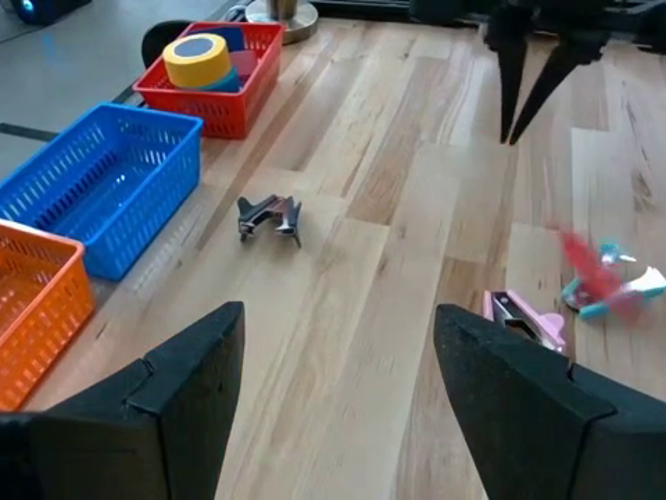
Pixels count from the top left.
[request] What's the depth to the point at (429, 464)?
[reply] Approximately 24.3 cm
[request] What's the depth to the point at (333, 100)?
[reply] Approximately 48.7 cm
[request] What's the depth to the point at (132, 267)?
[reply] Approximately 33.9 cm
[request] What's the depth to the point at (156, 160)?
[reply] Approximately 40.9 cm
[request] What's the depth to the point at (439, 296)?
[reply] Approximately 31.6 cm
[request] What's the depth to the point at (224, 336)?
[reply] Approximately 8.4 cm
